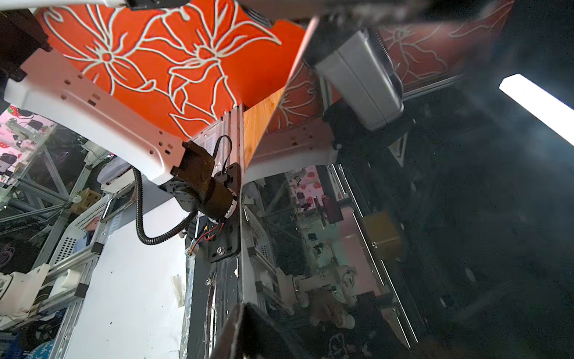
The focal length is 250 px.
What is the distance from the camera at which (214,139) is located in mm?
658

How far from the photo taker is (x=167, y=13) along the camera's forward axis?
1.658ft

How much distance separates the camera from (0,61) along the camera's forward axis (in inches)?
8.85

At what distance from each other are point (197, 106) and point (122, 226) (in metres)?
0.385

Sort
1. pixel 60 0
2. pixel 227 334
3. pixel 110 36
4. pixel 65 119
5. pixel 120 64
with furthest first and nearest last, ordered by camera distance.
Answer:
pixel 120 64, pixel 110 36, pixel 65 119, pixel 60 0, pixel 227 334

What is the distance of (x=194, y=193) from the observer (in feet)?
1.278

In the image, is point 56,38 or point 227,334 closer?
point 227,334

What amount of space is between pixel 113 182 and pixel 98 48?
0.418 m

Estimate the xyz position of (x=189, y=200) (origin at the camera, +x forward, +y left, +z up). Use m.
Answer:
(0.393, 0.161, -0.031)

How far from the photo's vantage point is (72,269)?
0.675 meters

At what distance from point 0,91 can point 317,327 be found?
0.420 m

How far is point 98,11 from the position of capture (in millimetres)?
483

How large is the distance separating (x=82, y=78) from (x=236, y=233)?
0.303 m

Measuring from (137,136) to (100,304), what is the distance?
1.482 ft

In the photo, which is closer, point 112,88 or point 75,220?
point 112,88

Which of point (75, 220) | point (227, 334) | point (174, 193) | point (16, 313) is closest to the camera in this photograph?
point (227, 334)

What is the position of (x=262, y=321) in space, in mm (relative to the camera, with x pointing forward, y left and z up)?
(83, 9, -45)

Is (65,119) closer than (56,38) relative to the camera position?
Yes

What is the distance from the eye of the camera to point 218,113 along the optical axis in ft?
2.283

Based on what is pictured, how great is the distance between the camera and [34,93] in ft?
0.819

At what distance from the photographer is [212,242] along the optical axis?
45.3cm

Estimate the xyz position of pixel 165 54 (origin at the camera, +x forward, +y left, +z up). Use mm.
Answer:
(562, 289, 277)

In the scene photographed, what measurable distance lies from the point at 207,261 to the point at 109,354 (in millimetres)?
256
